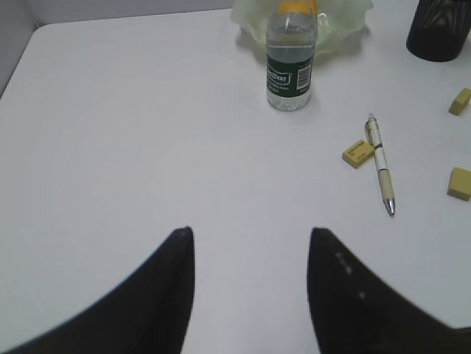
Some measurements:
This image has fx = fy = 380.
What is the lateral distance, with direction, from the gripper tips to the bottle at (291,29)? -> Just about 5.1 cm to the right.
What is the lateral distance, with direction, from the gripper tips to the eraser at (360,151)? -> Just about 13.2 cm to the right.
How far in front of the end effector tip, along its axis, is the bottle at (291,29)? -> Close to 35.0 cm.
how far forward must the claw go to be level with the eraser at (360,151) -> 31.3 cm more.
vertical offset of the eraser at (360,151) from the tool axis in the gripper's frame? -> Move the gripper 8.4 cm down.
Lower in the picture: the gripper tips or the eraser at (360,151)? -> The gripper tips are lower in the picture.
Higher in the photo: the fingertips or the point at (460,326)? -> The fingertips are higher in the photo.
